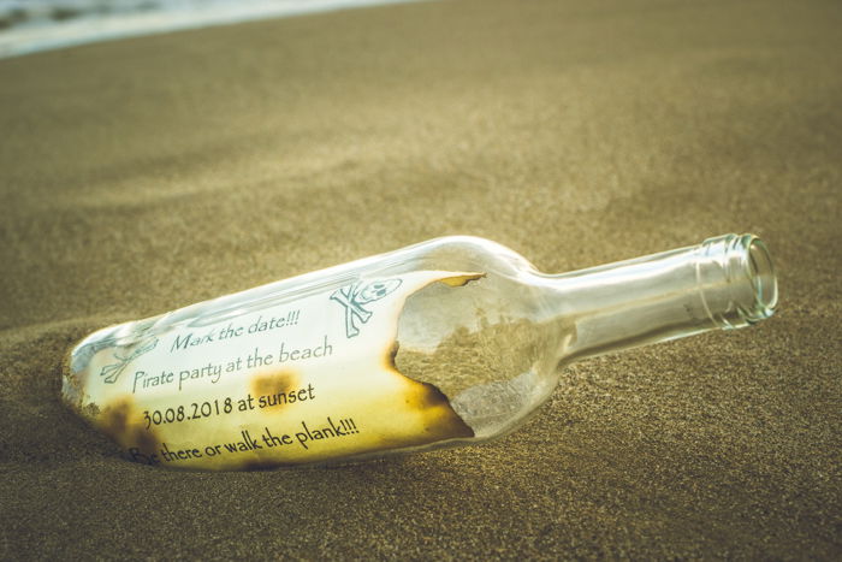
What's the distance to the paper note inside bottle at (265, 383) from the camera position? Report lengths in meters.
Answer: The paper note inside bottle at (265, 383) appears at a camera distance of 0.430m.
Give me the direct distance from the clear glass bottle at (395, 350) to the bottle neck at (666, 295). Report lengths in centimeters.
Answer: The distance of the clear glass bottle at (395, 350) from the bottle neck at (666, 295) is about 9.7cm.
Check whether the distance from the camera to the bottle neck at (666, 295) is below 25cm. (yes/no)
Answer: no
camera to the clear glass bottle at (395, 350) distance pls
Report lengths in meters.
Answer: The camera sees the clear glass bottle at (395, 350) at a depth of 0.423m.
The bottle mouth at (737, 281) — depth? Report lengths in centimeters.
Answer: Looking through the camera, the bottle mouth at (737, 281) is about 40.6cm away.
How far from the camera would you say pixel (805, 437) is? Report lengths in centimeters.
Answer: The camera is separated from pixel (805, 437) by 46.0cm.
